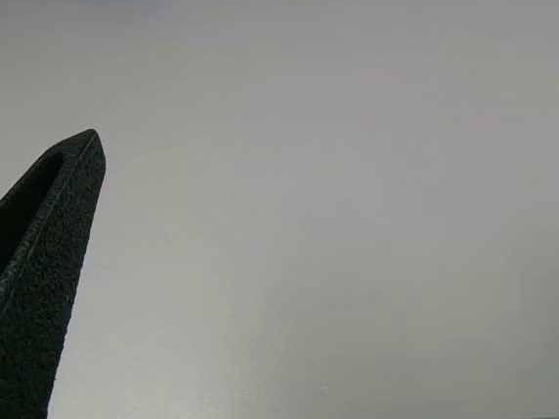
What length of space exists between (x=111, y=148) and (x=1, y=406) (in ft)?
0.921

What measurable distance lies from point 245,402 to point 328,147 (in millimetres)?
144

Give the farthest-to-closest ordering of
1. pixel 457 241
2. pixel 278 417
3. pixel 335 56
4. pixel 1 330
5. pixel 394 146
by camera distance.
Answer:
pixel 335 56, pixel 394 146, pixel 457 241, pixel 278 417, pixel 1 330

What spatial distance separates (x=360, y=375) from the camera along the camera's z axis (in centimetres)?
23.5

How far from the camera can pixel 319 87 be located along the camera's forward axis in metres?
0.368

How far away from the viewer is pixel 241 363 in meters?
0.245

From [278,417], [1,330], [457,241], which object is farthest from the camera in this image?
[457,241]

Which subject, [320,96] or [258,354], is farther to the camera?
[320,96]

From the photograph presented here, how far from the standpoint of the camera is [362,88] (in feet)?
1.185

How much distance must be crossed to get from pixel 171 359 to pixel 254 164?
115mm

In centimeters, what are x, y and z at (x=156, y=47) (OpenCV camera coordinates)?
(-8.2, -11.0, 42.2)

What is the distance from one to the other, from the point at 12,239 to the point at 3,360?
0.020 m

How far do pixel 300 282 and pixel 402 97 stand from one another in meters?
0.138

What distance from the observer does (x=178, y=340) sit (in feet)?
0.841

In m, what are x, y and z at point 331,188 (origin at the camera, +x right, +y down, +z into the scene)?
(0.026, -0.011, 0.307)

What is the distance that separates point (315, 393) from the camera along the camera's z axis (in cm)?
23.2

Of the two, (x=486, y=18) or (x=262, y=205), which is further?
(x=486, y=18)

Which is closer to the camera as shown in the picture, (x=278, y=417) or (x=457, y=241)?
(x=278, y=417)

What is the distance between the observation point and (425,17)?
0.412 meters

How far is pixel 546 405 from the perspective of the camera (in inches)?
8.52

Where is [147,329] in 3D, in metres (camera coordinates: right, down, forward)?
(-0.053, 0.048, 0.262)

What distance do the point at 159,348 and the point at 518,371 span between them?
0.446 feet

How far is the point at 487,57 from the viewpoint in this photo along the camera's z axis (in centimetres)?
36.9
